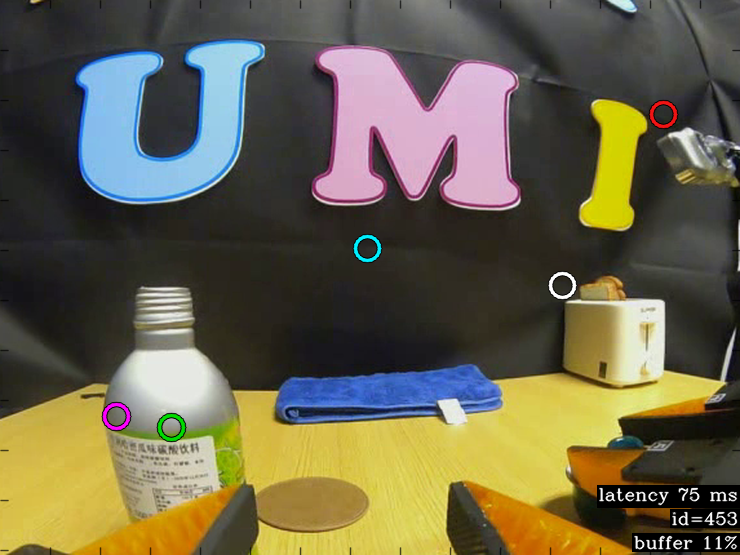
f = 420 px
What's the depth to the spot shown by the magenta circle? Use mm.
approx. 122 millimetres
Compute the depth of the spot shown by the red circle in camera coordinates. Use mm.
approx. 574 millimetres
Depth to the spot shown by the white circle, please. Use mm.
approx. 585 millimetres
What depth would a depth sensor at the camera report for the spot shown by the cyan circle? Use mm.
approx. 525 millimetres
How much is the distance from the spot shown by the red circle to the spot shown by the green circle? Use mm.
approx. 872 millimetres
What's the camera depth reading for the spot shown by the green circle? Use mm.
approx. 123 millimetres
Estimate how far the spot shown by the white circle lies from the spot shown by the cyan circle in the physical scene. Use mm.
approx. 309 millimetres
